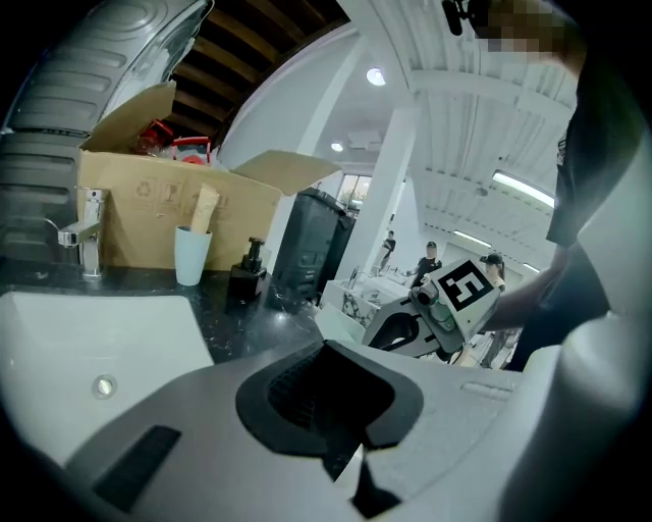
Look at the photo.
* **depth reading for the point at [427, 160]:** 2.01 metres
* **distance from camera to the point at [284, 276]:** 1.03 metres
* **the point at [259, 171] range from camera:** 0.59 metres
